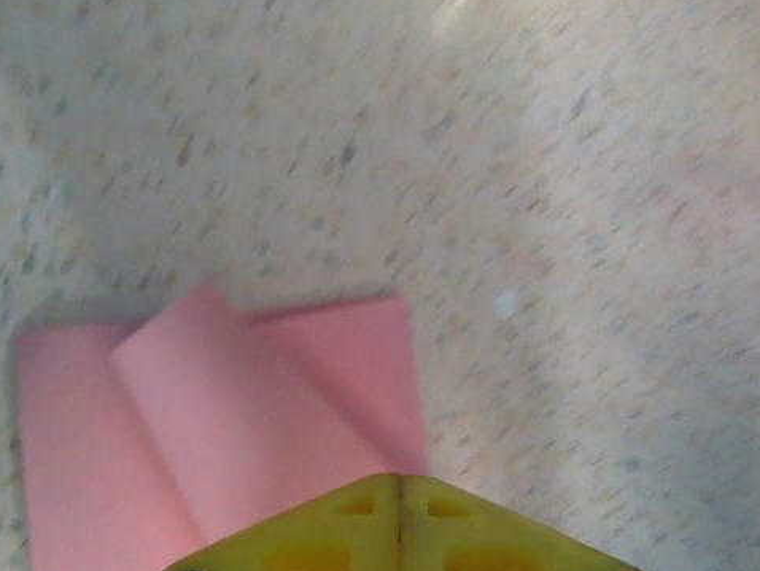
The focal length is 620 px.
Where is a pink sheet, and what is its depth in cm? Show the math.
Location: (177, 428)
Edges: (25, 491), (422, 436)
Apparent span = √((422 − 25)² + (491 − 436)²) = 401 px
True span ≈ 9.3 cm
Depth = focal length × true span ÷ apparent span = 620 × 9.3 ÷ 401 = 14.4 cm
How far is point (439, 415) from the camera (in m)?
0.170
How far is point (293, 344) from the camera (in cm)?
15.1
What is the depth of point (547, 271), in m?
0.190
